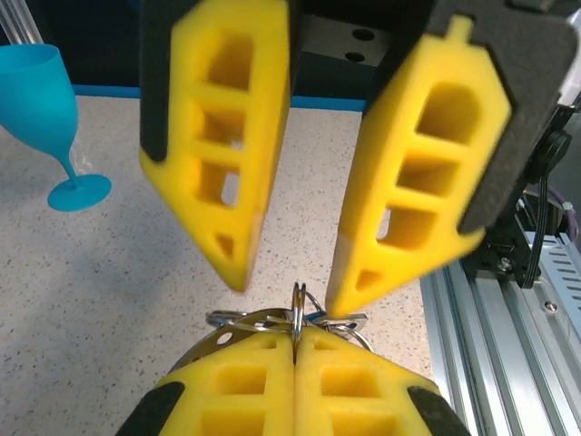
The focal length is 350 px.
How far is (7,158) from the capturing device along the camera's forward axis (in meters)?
0.507

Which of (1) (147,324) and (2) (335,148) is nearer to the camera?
(1) (147,324)

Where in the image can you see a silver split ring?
(297,309)

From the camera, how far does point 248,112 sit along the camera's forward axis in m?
0.066

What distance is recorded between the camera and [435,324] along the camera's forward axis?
31.1 centimetres

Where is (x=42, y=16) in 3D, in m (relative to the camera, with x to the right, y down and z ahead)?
(-0.461, -0.373, 0.651)

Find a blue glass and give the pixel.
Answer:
(45, 109)

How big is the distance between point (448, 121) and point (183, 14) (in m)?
0.054

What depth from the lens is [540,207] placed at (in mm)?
322

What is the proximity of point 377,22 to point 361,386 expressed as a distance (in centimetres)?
9.0

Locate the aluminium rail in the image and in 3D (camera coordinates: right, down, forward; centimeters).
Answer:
(508, 318), at (19.4, 8.9, 31.1)

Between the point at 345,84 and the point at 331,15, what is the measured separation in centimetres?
59.5

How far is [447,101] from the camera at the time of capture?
68 millimetres

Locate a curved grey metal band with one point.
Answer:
(204,343)

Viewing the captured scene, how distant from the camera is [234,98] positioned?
6.5 cm

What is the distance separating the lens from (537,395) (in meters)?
0.263

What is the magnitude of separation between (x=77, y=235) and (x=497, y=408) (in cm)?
42.9

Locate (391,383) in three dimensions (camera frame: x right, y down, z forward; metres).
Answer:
(0.019, 0.031, 0.065)

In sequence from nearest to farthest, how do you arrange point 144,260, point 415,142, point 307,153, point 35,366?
point 415,142
point 35,366
point 144,260
point 307,153

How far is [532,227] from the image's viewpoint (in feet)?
1.302

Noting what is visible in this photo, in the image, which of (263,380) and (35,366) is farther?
(35,366)
